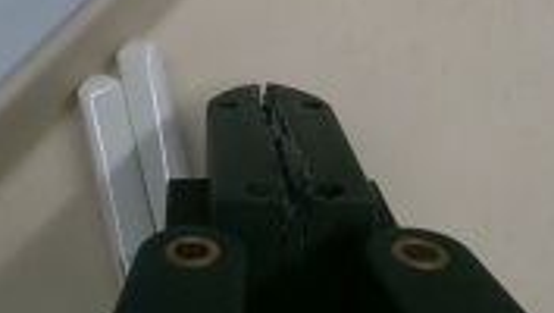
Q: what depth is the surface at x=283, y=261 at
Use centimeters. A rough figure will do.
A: 8cm
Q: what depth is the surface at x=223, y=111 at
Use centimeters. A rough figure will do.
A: 9cm
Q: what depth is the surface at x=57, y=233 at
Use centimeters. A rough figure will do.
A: 11cm
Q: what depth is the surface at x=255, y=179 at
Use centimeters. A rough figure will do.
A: 8cm
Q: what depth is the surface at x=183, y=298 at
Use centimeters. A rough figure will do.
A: 6cm
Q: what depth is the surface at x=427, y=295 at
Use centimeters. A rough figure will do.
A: 7cm
